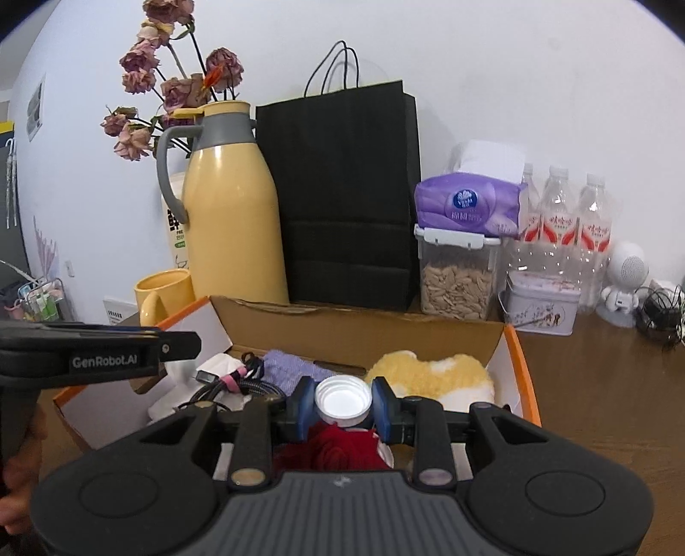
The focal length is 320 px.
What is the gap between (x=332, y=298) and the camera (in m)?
0.50

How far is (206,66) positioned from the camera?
1.108 feet

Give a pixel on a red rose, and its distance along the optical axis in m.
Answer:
(338, 449), 0.135 m

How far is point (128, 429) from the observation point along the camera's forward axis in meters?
0.22

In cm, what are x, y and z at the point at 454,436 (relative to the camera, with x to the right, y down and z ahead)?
(3.4, 3.9, 8.7)

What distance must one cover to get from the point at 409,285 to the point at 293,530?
16.53 inches

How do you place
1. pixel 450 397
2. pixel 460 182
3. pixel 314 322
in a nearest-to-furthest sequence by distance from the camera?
pixel 450 397 < pixel 314 322 < pixel 460 182

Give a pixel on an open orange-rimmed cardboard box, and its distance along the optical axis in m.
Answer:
(520, 377), 0.189 m

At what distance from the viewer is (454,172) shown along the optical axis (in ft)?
1.29

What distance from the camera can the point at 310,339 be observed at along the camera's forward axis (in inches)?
12.99

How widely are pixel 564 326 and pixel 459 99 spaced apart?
0.38 meters

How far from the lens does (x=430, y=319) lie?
278 mm

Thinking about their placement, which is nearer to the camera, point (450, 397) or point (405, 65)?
point (450, 397)

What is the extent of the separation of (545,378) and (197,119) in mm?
522

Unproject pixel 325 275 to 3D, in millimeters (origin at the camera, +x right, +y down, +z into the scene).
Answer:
(-29, -52, 491)

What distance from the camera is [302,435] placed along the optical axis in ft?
0.30

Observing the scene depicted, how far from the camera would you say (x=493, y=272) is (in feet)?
1.22

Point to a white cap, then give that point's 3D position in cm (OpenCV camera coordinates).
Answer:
(343, 400), at (0.0, 3.6, 12.1)

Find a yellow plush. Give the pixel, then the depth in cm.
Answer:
(428,372), 22.9 cm

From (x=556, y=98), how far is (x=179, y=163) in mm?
812

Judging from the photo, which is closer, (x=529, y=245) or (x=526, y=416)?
(x=526, y=416)
